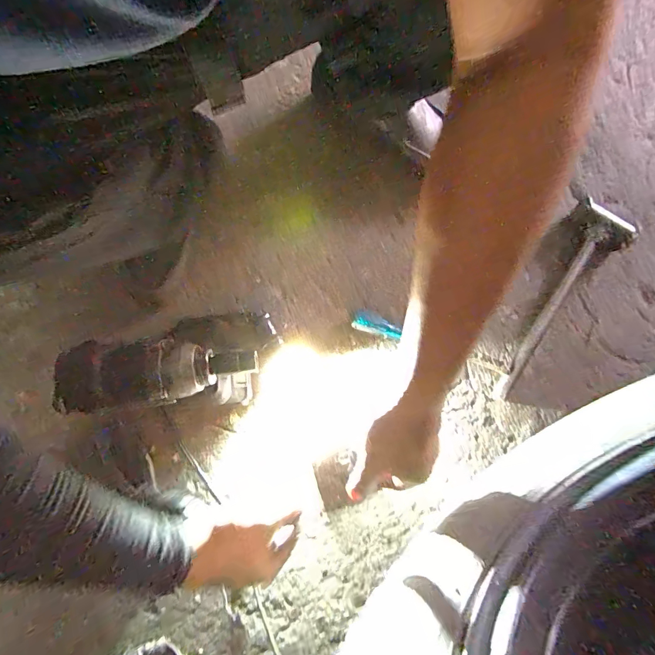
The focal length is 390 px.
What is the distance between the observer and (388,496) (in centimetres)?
57.9

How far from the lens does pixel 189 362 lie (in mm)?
351

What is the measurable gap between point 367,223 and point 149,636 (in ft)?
2.19

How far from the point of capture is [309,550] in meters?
0.56

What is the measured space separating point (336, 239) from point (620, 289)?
1.568 feet

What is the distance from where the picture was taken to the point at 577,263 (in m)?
0.63

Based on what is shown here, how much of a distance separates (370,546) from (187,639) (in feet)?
0.90

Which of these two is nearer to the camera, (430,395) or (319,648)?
(430,395)

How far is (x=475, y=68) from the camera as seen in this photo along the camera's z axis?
250 millimetres

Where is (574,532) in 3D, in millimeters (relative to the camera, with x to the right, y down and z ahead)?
(225, 187, 364)

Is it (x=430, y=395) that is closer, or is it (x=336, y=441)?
(x=430, y=395)

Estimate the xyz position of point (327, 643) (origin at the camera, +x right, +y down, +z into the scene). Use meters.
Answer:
(-0.001, 0.427, 0.539)

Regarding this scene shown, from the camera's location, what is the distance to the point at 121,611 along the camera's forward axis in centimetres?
55.7

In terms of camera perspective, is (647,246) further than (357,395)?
Yes

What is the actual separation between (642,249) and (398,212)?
1.415 feet

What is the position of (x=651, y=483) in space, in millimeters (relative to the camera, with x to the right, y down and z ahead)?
(294, 141, 361)

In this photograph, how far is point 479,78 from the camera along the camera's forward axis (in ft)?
0.82

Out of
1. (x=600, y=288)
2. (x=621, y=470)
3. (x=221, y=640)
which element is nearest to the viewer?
(x=621, y=470)

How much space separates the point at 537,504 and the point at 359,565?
0.29 m

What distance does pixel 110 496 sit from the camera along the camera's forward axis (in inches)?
13.11

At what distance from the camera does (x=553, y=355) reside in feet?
2.05

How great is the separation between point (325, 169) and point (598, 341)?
52.0 centimetres

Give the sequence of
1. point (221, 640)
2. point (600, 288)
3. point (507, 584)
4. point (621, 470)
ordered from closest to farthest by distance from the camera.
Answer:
point (507, 584)
point (621, 470)
point (221, 640)
point (600, 288)
